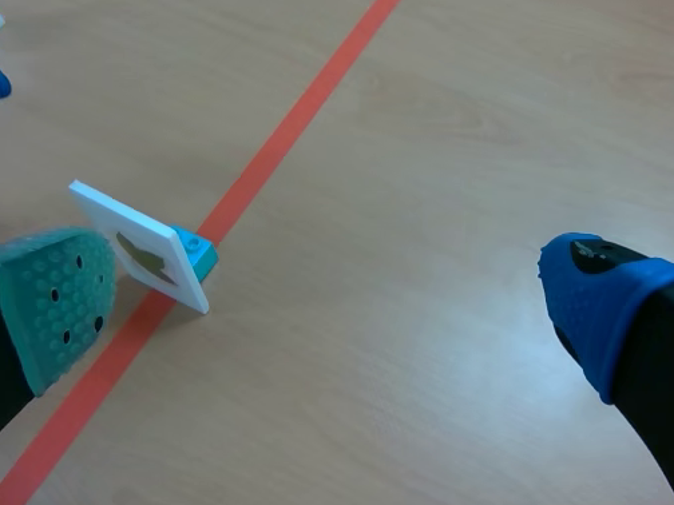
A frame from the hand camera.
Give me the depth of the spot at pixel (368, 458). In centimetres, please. About 29.8 cm from the camera.
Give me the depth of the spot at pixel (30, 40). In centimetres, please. About 47.3 cm from the camera.
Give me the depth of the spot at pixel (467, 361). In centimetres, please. About 32.0 cm from the camera.
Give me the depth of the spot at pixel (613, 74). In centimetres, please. About 42.4 cm from the camera.
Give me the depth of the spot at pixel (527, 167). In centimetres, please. About 38.4 cm from the camera.
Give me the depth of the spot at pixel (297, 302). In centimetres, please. About 34.3 cm from the camera.
